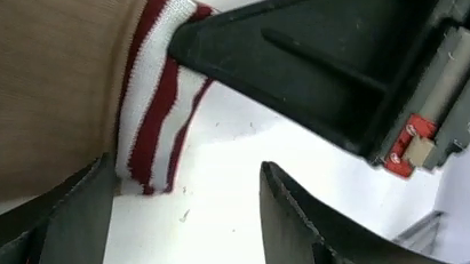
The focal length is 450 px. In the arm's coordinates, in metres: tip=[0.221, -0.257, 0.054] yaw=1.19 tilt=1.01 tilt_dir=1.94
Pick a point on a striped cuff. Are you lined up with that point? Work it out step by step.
Striped cuff: at (153, 90)
Spot straight below the gripper: (122, 146)
Error right in the image ≈ 0.011 m
Error up in the image ≈ 0.021 m
Image right, in the arm's axes = (cos(yaw), sin(yaw)) = (cos(1.19), sin(1.19)) = (0.372, 0.928)
Image up, in the arm's axes = (-sin(yaw), cos(yaw)) = (-0.928, 0.372)
Move = error right * image right + error up * image up = 0.011 * (0.372, 0.928) + 0.021 * (-0.928, 0.372) = (-0.015, 0.018) m
New position = tip + move = (0.221, -0.257) + (-0.015, 0.018) = (0.206, -0.239) m
Length of the move = sqrt((-0.015)^2 + 0.018^2) = 0.023 m
Lined up (within 0.02 m)? 0.023 >= 0.02, so no
